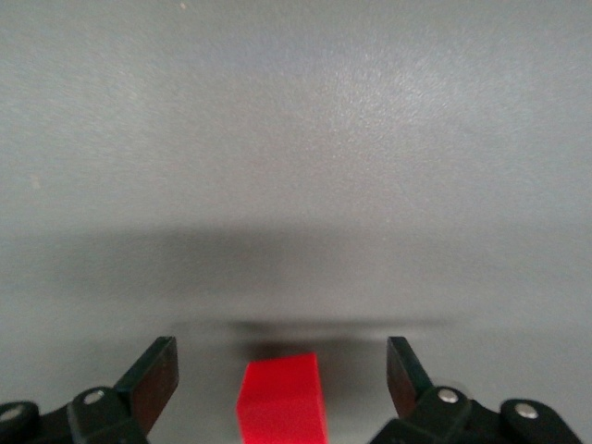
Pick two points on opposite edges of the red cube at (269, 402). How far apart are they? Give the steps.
True span ≈ 3.5 cm
Edge pixels: (236, 406), (322, 397)
Apparent span = √((322 − 236)² + (406 − 397)²) = 86 px
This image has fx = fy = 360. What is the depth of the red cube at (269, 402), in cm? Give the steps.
Distance from the camera = focal length × true span / apparent span = 360 × 3.5 / 86 = 14.7 cm
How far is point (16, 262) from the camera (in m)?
0.171
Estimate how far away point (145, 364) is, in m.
0.126
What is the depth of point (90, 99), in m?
0.162
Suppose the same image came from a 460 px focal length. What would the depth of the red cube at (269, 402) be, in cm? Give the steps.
Distance from the camera = focal length × true span / apparent span = 460 × 3.5 / 86 = 18.7 cm
